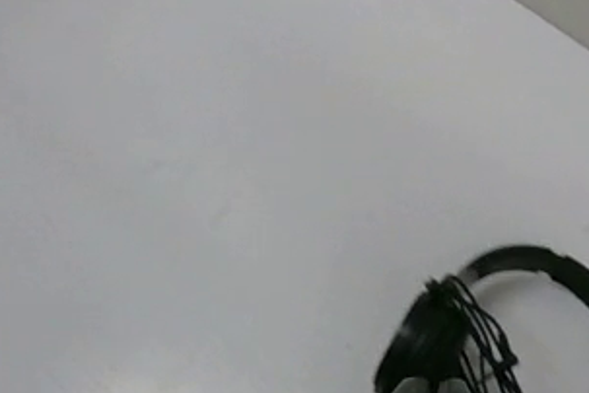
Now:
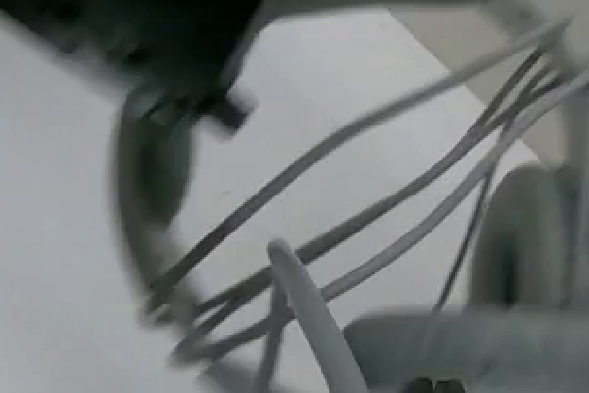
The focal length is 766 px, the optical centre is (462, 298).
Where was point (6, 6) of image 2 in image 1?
moved
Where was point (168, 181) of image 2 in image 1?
moved
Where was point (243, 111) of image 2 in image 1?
moved
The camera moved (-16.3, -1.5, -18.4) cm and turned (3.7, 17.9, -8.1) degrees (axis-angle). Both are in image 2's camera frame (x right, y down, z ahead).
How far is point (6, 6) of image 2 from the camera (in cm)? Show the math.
Match in image 1: it moved, so can't triangulate
Estimated depth ≈ 18.1 cm
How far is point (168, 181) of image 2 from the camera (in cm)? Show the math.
Match in image 1: it moved, so can't triangulate
Estimated depth ≈ 23.3 cm
